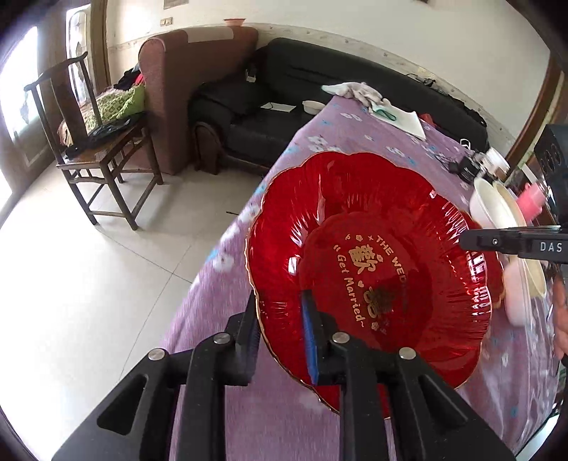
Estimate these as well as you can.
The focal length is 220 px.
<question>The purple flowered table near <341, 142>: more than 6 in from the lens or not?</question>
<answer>Yes</answer>
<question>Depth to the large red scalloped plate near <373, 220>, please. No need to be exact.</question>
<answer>7 in</answer>
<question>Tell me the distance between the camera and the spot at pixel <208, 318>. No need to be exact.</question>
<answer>6 in</answer>
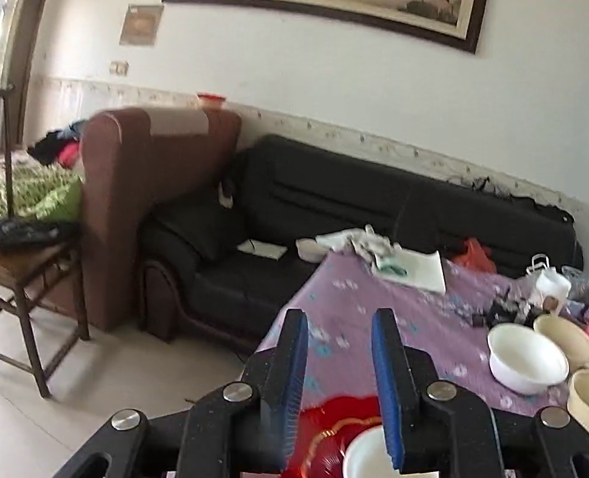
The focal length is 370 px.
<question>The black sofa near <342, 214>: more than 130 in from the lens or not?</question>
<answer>No</answer>
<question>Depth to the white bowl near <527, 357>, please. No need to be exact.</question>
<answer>21 in</answer>
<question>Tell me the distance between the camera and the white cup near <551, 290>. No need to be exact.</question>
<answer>26 in</answer>
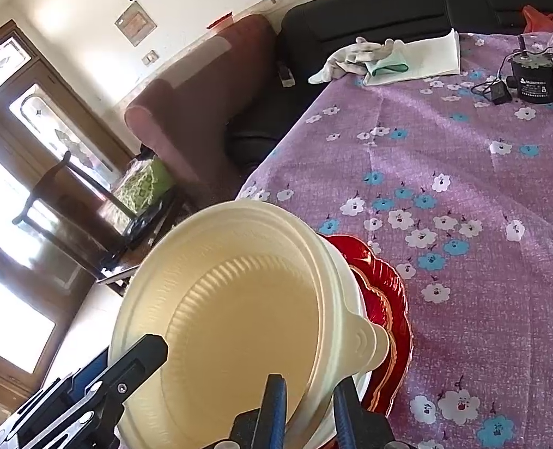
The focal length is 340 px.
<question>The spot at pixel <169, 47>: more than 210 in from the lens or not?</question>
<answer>No</answer>
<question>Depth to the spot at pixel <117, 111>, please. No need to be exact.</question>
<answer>113 in</answer>
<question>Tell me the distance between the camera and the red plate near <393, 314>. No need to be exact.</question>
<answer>7 in</answer>
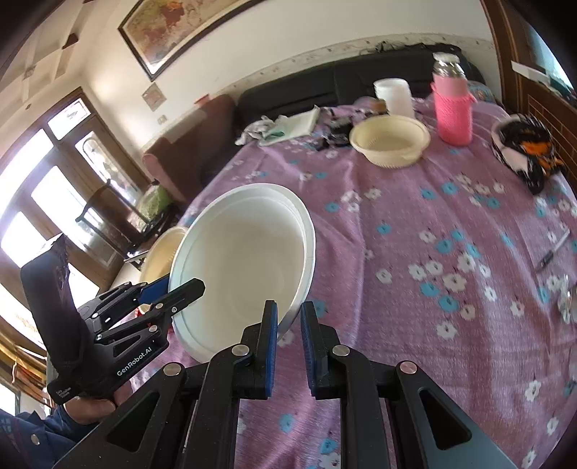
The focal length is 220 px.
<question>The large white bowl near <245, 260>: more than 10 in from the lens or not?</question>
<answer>No</answer>
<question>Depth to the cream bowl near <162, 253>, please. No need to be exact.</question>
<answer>13 in</answer>
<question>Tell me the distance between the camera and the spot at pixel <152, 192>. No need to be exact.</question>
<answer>91 in</answer>
